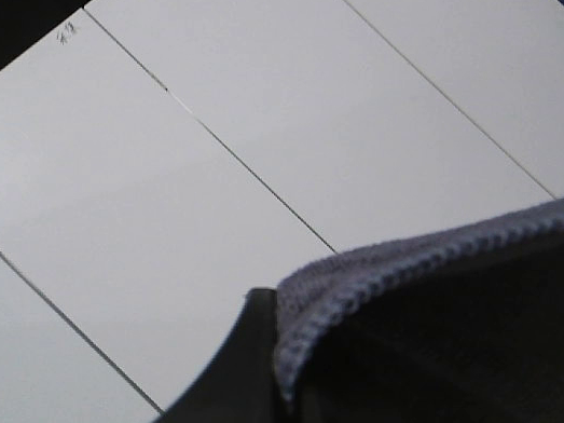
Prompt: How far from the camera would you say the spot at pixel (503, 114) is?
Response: Estimated at 102.6 centimetres.

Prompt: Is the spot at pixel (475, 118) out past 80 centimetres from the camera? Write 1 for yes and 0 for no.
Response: 1

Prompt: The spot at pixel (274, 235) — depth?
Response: The depth is 91.4 centimetres.

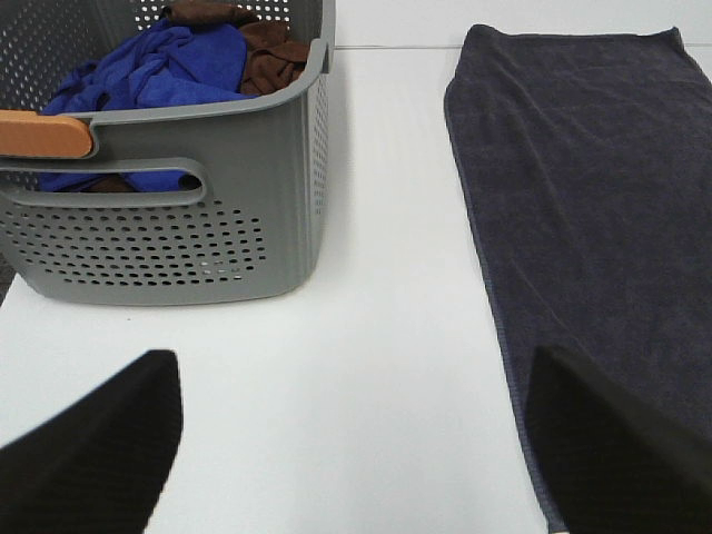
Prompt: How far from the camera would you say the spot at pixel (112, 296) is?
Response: Estimated at 41.1 centimetres.

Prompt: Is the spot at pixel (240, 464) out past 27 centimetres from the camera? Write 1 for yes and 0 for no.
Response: 1

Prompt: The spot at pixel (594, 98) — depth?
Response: The depth is 61.4 centimetres.

